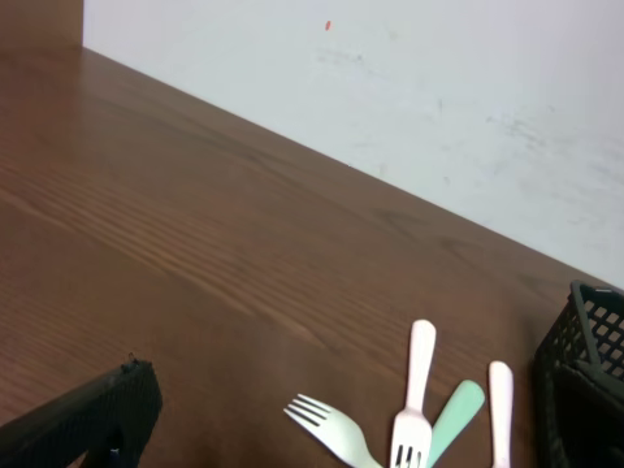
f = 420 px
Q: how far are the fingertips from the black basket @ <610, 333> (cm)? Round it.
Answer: about 37cm
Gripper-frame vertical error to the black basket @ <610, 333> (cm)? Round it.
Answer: down by 17cm
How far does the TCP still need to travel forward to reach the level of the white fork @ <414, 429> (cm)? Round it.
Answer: about 14cm
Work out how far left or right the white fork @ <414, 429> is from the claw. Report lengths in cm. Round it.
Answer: right by 4cm
